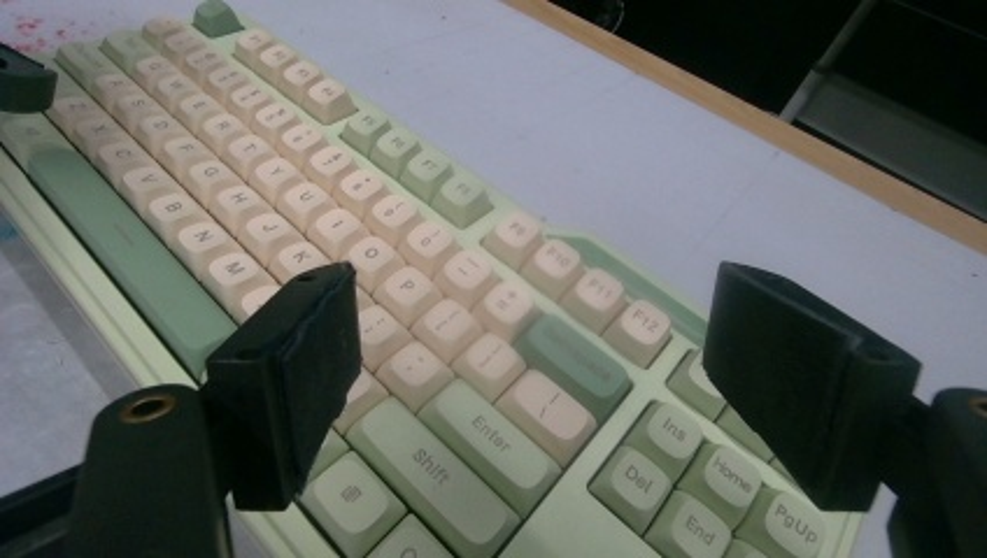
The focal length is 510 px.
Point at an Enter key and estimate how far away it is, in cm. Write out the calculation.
Pixel: (490, 438)
Opposite edges: (435, 398), (543, 494)
Size in pixels = sqrt((543 - 435)**2 + (494 - 398)**2) = 144 px
Actual size ~ 4.0 cm
Distance from the camera = focal length * actual size / size in pixels = 510 * 4.0 / 144 = 14.2 cm
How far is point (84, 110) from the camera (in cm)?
20.2
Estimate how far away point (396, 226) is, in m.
0.185
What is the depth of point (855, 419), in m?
0.068
